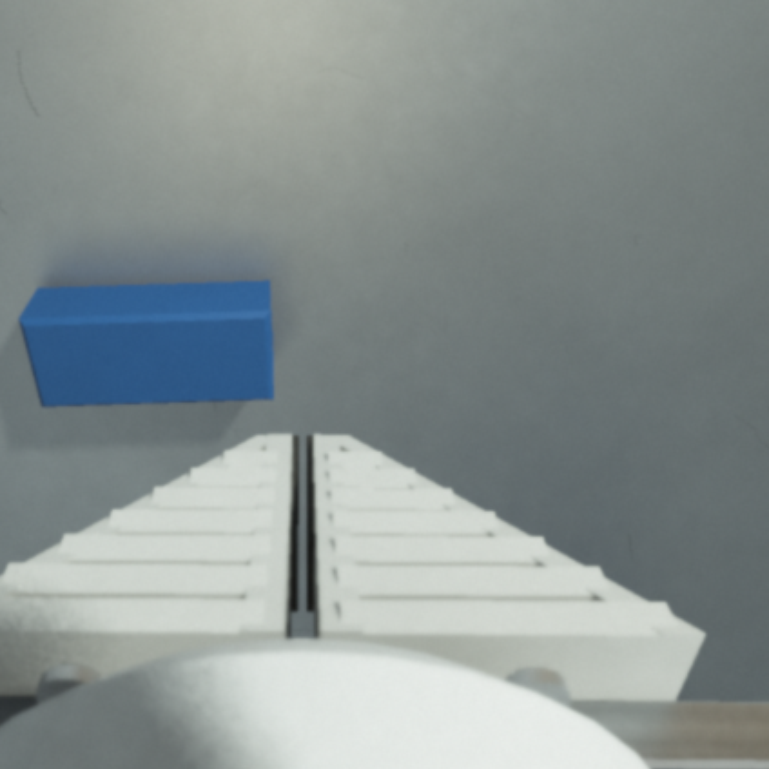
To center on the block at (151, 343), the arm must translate left.
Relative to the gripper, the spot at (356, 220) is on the right.
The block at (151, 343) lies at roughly 15.3 cm from the camera.
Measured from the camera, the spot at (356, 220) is 15.7 cm away.
